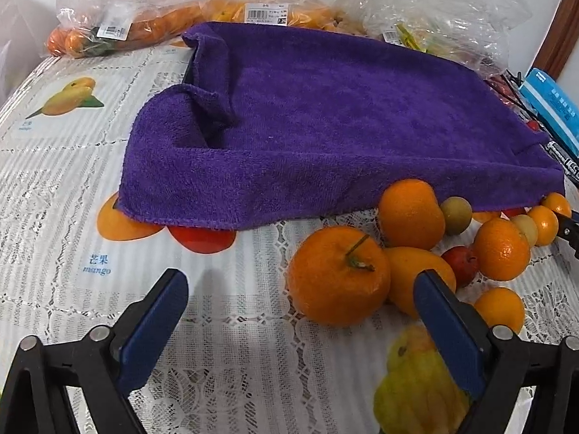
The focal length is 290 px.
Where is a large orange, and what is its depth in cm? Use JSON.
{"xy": [337, 274], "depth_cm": 10.4}
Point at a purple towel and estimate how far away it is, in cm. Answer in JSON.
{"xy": [330, 133], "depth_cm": 20.8}
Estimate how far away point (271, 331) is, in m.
0.116
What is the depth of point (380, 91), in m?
0.273
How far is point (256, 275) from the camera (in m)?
0.133
